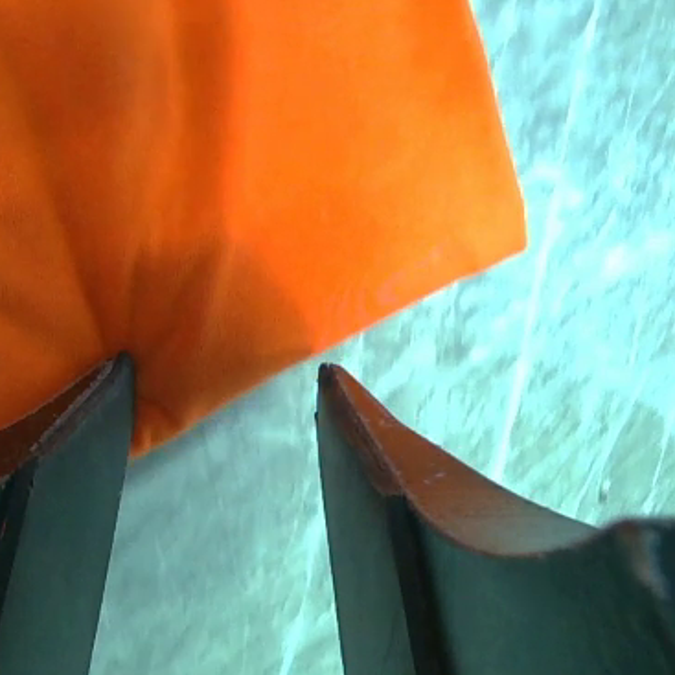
Please check if the fingers are aligned to the orange t-shirt at (x=21, y=113) within 2 centimeters. Write 1 for yes and 0 for no.

0

The orange t-shirt at (x=21, y=113): how far in front of the fingers, along the direction the hand points?

Looks like 2.6 centimeters.

